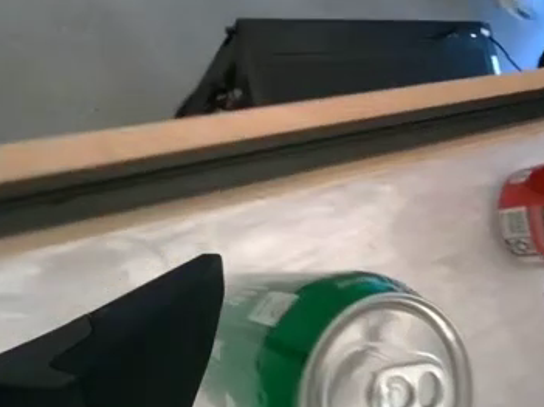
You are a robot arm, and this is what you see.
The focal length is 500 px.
The distance from the green can seen at (351,372) to point (447,302) is 7.0 inches.
A straight line from point (382,396) to point (132,327) would be 3.2 inches long.
The green can seen at (351,372) sits 5.1 inches from the camera.
When point (293,243) and point (499,23) are compared by camera distance, the farther is point (499,23).
The distance from the camera to point (62,229) comes out to 8.8 inches.
